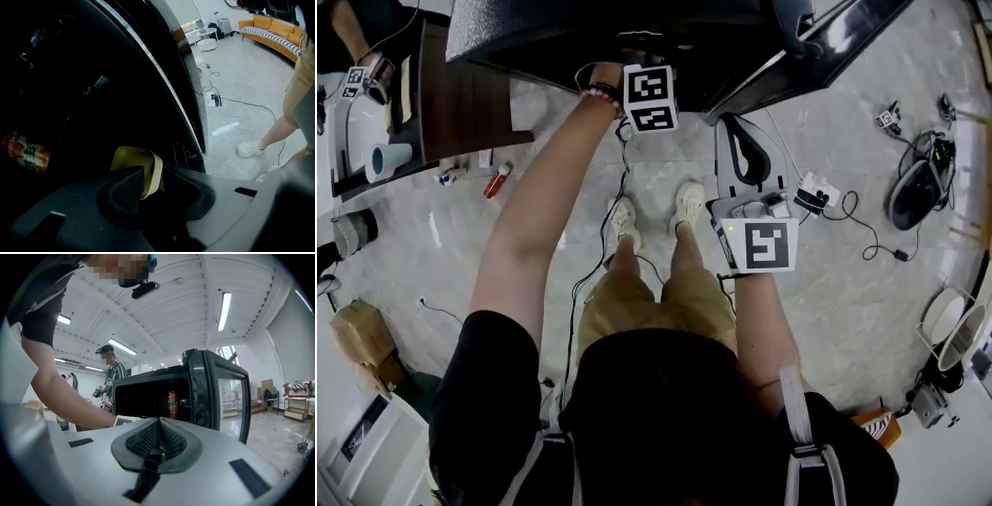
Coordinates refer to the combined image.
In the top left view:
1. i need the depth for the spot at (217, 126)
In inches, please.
32.8 in
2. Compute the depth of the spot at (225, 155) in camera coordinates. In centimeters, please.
66.6 cm
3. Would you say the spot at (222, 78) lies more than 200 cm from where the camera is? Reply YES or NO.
NO
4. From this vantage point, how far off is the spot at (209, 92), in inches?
41.2 in
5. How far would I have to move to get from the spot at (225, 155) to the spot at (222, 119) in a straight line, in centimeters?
40.5 cm
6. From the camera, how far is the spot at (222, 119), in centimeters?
82.9 cm
